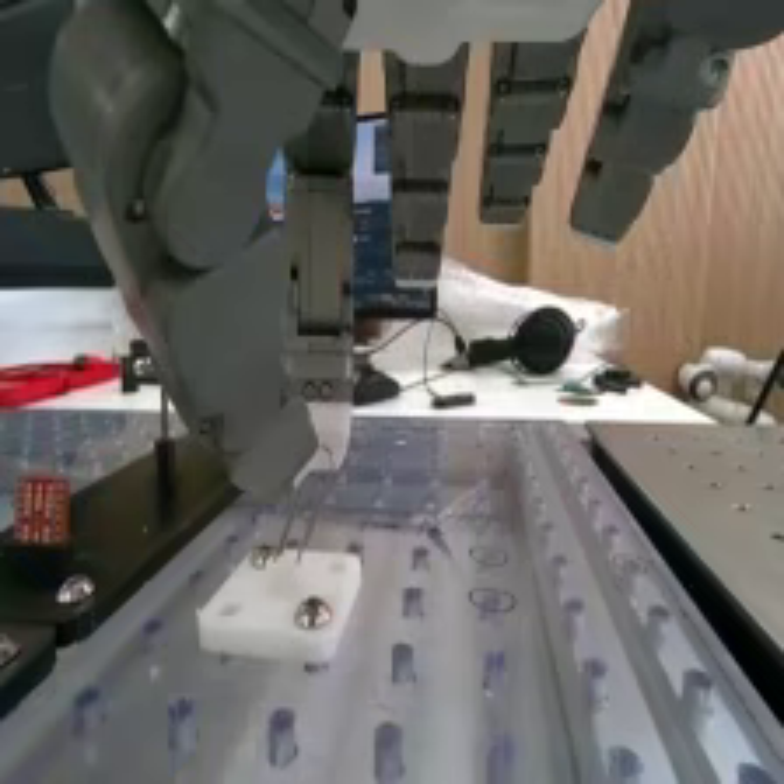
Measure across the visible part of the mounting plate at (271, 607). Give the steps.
Actual size: about 4.3 cm
Edges: (201, 607), (351, 607)
Size in the image = 351 - 201 = 150 px
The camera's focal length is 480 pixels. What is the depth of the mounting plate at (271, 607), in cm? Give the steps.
Distance from the camera = focal length * actual size / size in the image = 480 * 4.3 / 150 = 13.8 cm
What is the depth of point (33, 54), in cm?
115.5
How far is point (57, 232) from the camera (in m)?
1.17
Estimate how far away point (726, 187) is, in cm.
233.0
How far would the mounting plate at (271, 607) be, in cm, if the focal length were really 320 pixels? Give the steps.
Distance from the camera = focal length * actual size / size in the image = 320 * 4.3 / 150 = 9.2 cm
